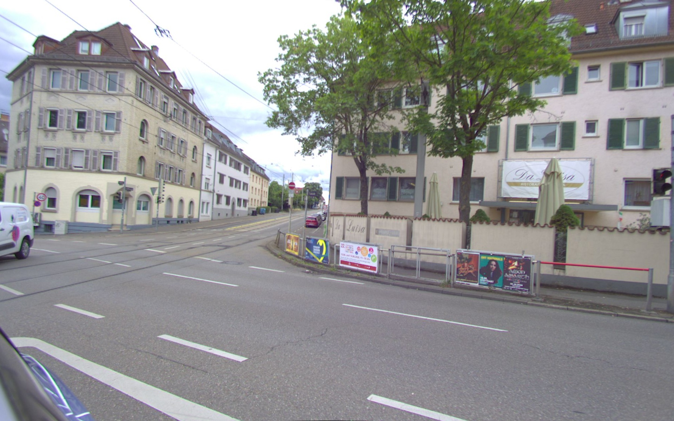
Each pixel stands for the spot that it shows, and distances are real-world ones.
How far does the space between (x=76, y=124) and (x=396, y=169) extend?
26.1 metres

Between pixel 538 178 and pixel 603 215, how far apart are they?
11.2 feet

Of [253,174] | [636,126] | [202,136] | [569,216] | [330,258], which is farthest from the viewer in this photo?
[253,174]

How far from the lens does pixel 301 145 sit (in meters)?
21.0

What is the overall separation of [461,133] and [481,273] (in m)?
4.69

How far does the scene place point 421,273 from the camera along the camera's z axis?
12.4m

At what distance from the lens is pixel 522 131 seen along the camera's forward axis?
19.4m

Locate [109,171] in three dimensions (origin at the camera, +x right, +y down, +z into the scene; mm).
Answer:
(-17908, -2935, 28185)

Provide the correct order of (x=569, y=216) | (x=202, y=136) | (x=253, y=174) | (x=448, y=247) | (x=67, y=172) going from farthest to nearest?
(x=253, y=174) → (x=202, y=136) → (x=67, y=172) → (x=448, y=247) → (x=569, y=216)

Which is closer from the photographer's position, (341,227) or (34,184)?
(341,227)

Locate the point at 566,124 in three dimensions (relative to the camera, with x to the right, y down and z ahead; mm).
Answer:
(12384, -4371, 18482)

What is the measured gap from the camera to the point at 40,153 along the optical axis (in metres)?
28.0

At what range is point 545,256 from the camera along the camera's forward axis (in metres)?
10.1

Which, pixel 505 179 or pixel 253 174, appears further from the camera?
pixel 253 174

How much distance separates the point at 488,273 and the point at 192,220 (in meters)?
37.2

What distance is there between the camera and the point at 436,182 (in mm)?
17633

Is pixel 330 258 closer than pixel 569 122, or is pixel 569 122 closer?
pixel 330 258

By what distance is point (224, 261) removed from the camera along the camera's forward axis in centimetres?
1366

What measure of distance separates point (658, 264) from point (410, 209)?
1367 centimetres

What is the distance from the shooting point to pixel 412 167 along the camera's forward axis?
72.3 feet

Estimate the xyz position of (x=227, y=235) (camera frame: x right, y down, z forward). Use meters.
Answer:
(-8.39, 2.04, 28.19)

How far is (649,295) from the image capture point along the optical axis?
877cm

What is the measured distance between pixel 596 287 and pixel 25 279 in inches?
570
